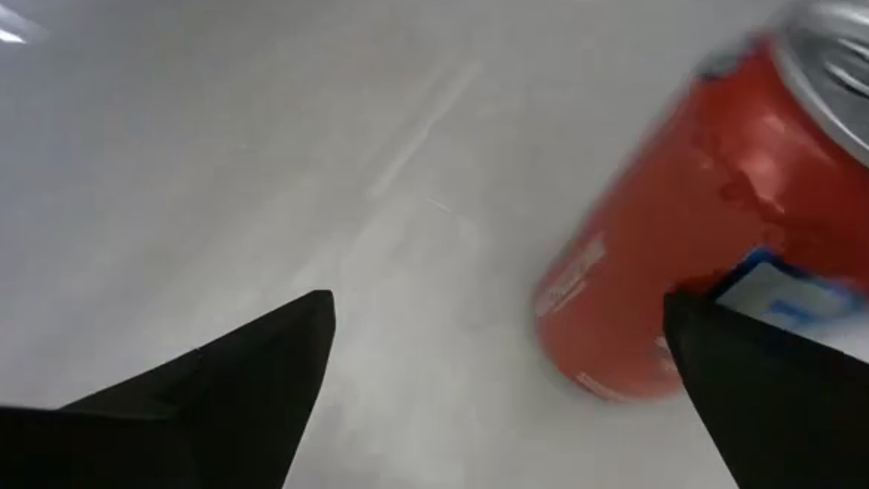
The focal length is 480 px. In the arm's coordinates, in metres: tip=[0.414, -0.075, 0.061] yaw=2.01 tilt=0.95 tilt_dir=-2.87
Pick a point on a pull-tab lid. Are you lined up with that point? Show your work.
Pull-tab lid: pixel (848, 43)
Where the gripper would land if lowered straight down: (440, 386)
Offset right in the image ≈ 0.058 m
Offset up in the image ≈ 0.038 m
Image right, in the arm's axes = (cos(yaw), sin(yaw)) = (cos(2.01), sin(2.01)) = (-0.425, 0.905)
Image up, in the arm's axes = (-sin(yaw), cos(yaw)) = (-0.905, -0.425)
Move = offset right * image right + offset up * image up = 0.058 * (-0.425, 0.905) + 0.038 * (-0.905, -0.425) = (-0.059, 0.036) m
Target = tip + move = (0.414, -0.075) + (-0.059, 0.036) = (0.355, -0.039) m
Distance to move = sqrt((-0.059)^2 + 0.036^2) = 0.069 m
Lined up (within 0.02 m)? 0.069 >= 0.02, so no
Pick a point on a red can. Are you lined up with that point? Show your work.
Red can: pixel (780, 167)
Where the gripper would land if lowered straight down: (440, 386)
Offset right in the image ≈ 0.042 m
Offset up in the image ≈ 0.014 m
Image right, in the arm's axes = (cos(yaw), sin(yaw)) = (cos(2.01), sin(2.01)) = (-0.425, 0.905)
Image up, in the arm's axes = (-sin(yaw), cos(yaw)) = (-0.905, -0.425)
Move = offset right * image right + offset up * image up = 0.042 * (-0.425, 0.905) + 0.014 * (-0.905, -0.425) = (-0.031, 0.032) m
Target = tip + move = (0.414, -0.075) + (-0.031, 0.032) = (0.383, -0.043) m
Distance to move = sqrt((-0.031)^2 + 0.032^2) = 0.045 m
Lined up (within 0.02 m)? 0.045 >= 0.02, so no
